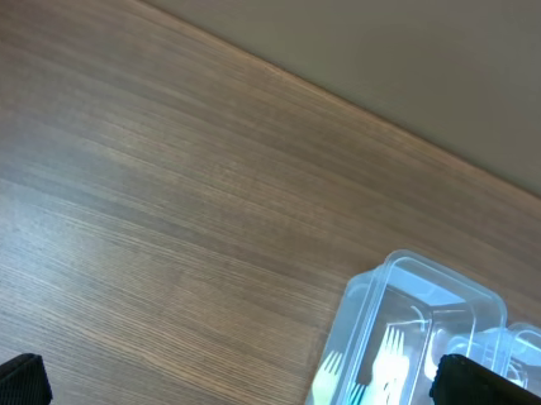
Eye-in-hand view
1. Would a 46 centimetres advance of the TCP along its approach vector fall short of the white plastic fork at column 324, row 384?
no
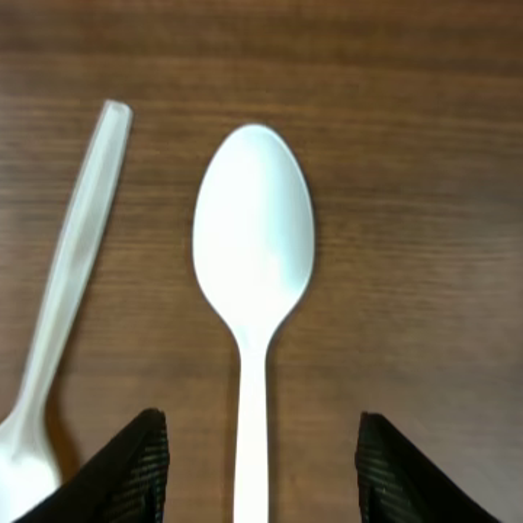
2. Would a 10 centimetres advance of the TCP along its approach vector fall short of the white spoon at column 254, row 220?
no
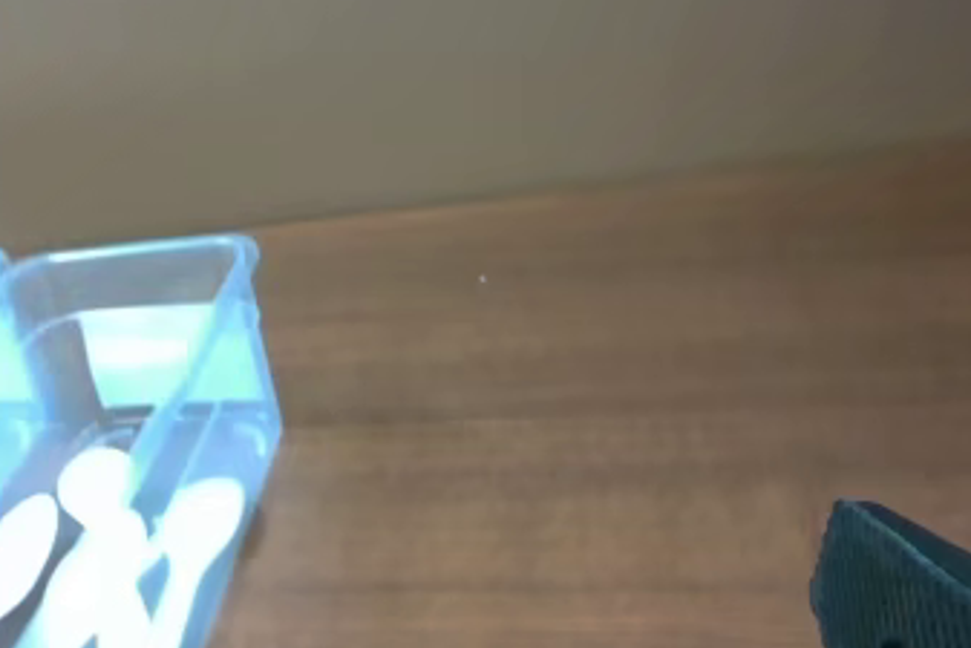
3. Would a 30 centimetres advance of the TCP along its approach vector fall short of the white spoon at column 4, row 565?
no
